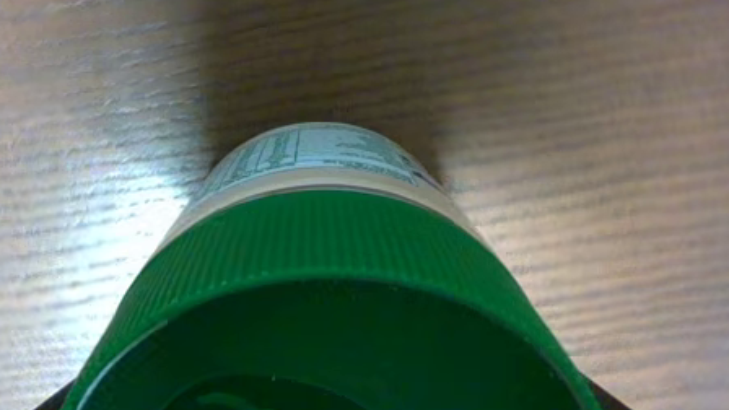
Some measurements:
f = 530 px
Depth-wise, the spot at column 601, row 283 exceeds the spot at column 51, row 170 by 1 in.
Depth-wise, the spot at column 710, row 231 exceeds the spot at column 222, row 239 by 3 in.
Measured from the camera, the spot at column 545, row 75 is 5 in away.
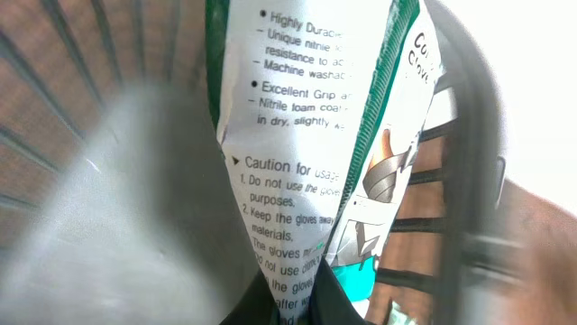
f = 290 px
Depth-wise, the spot at column 559, row 192 exceeds the spot at column 180, row 287 by 14 in.
Depth-wise, the spot at column 535, row 231 exceeds the spot at column 197, row 252 by 14 in.
Measured from the camera, the spot at column 5, row 153 is 10 in away.
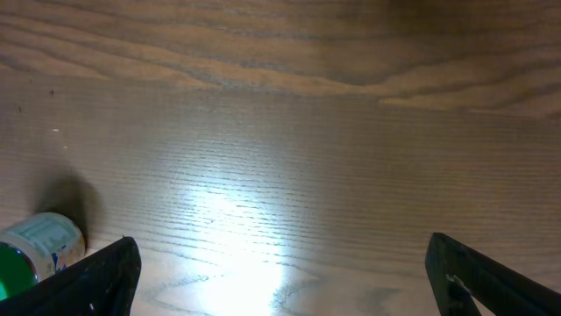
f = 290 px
Measured from the camera, the spot at column 436, row 168 is 10 in away.
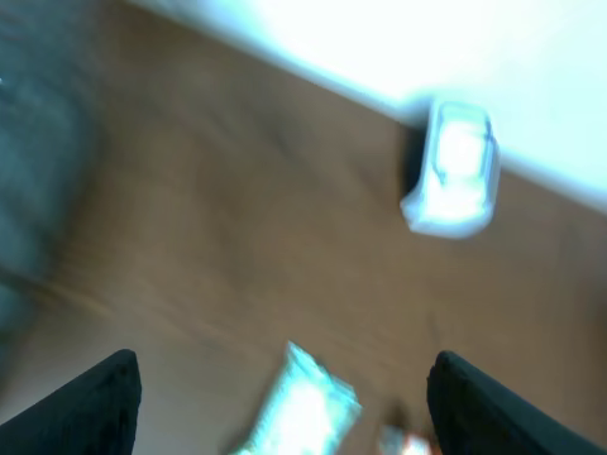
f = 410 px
Measured from the camera, the spot at column 275, row 185 is 19 in away.
